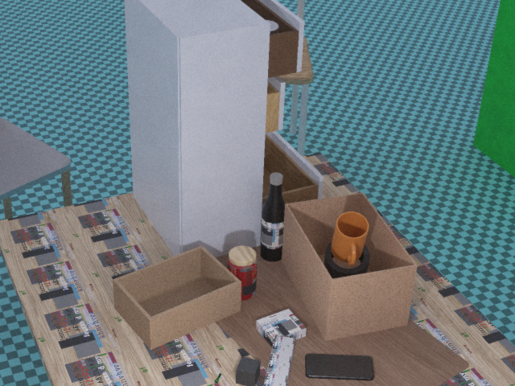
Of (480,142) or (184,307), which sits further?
(480,142)

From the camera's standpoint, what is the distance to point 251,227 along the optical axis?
226.8 centimetres

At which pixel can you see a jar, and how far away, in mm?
[244,268], 2071 mm

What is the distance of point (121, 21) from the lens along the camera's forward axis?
16.465 ft

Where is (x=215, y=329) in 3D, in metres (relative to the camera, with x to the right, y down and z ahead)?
(-0.094, 0.304, 2.042)

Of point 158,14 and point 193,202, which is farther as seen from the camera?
point 193,202

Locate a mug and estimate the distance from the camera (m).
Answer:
(348, 244), 2.050 m

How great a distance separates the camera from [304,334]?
2025 millimetres

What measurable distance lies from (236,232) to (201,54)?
0.500 m

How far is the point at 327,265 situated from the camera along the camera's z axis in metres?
2.115

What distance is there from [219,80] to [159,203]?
0.420m

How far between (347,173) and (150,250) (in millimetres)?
1633

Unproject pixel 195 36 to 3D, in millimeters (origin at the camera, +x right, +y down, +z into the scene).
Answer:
(-129, -328, 1919)

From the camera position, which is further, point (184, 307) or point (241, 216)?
point (241, 216)

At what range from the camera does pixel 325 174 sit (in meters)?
2.607

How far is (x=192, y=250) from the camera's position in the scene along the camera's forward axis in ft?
7.031

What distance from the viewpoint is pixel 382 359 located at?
77.86 inches

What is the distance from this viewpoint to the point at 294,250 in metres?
2.143

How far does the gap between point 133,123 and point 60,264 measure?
40.2 centimetres
